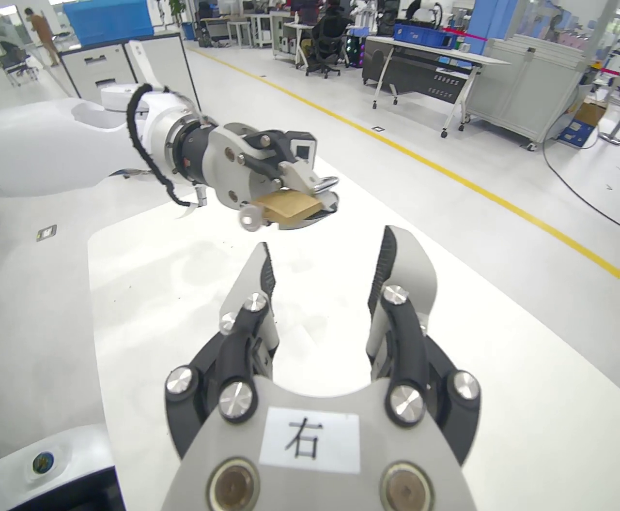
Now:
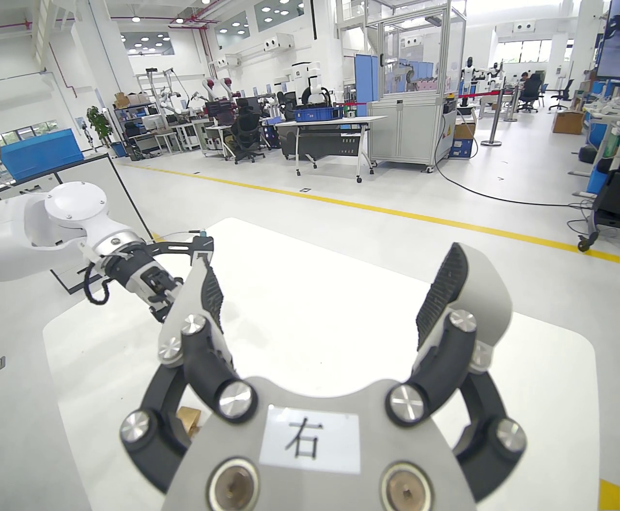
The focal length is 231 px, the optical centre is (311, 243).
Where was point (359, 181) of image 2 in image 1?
[444, 135]
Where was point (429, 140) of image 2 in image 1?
[548, 111]
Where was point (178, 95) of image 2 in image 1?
out of view
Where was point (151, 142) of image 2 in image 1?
[222, 28]
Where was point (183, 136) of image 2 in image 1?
[256, 29]
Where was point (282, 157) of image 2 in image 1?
[359, 80]
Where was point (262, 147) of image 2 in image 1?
[339, 62]
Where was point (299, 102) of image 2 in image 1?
[401, 15]
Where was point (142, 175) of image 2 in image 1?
[208, 66]
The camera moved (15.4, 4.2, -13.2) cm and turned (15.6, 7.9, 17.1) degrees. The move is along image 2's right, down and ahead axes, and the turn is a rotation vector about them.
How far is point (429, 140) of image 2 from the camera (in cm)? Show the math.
In image 1: (548, 111)
Lens distortion: too large to triangulate
Depth by eye ≈ 293.1 cm
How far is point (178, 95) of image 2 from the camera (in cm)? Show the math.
In image 1: out of view, so can't triangulate
Depth by eye ≈ 587.9 cm
